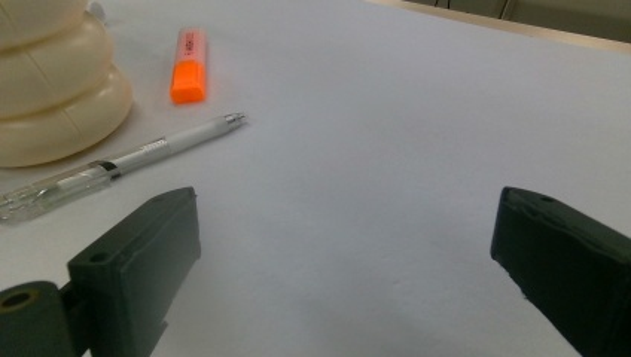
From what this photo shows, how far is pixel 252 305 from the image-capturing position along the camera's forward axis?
0.429 feet

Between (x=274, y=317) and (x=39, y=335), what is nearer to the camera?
(x=39, y=335)

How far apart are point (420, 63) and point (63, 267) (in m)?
0.285

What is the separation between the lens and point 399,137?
0.686 feet

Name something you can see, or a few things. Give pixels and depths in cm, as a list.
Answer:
- pot [52,82]: 16.1 cm
- pen [127,159]: 18.2 cm
- highlighter [189,66]: 25.1 cm

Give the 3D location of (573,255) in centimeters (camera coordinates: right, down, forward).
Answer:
(5.4, 1.6, 6.7)

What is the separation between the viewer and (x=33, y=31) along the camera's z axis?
15.0cm

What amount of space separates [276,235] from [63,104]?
13.6 centimetres

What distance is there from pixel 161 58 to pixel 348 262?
0.257m

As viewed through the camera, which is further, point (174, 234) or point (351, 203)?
point (351, 203)

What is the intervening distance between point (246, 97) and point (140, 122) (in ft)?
0.246

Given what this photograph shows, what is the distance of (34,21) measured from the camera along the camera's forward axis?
14.7 centimetres

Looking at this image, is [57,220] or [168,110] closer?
[57,220]

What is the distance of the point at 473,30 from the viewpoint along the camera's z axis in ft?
1.104

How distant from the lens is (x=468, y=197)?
173 millimetres

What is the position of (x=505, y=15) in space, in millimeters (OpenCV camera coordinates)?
(734, -627, 1238)

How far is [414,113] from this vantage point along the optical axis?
228 mm

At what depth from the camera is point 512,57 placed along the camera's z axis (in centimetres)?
29.2
